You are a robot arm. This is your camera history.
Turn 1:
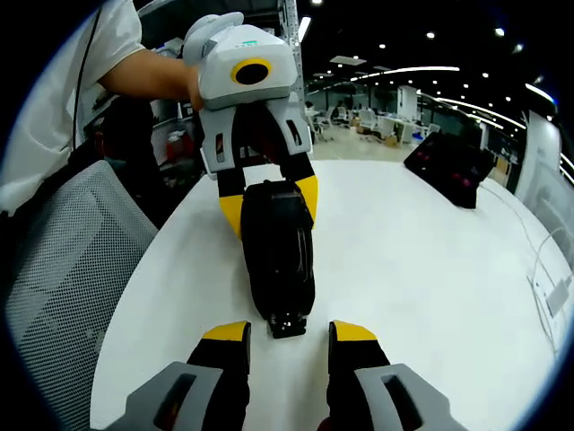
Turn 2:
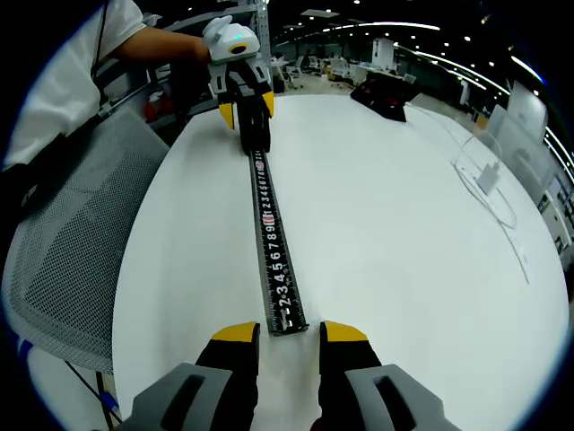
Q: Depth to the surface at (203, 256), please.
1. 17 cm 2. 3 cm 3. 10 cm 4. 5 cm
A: 1
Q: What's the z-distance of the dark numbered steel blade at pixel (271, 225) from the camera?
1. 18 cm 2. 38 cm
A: 1
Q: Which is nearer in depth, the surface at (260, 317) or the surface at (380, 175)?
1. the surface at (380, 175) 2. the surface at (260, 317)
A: 2
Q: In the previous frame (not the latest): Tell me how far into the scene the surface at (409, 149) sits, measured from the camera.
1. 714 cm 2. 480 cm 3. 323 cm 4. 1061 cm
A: 3
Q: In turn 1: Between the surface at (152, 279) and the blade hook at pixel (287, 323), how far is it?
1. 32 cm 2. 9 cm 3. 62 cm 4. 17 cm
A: 4
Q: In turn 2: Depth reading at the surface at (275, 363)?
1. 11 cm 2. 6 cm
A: 1
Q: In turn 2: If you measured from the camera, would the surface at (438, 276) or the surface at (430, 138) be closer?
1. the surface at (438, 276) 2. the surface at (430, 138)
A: 1
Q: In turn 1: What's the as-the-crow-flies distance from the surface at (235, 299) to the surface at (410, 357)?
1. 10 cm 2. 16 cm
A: 2
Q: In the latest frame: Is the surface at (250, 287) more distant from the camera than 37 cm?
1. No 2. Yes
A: 1
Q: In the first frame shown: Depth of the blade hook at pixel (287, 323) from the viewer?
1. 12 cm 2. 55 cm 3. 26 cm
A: 1
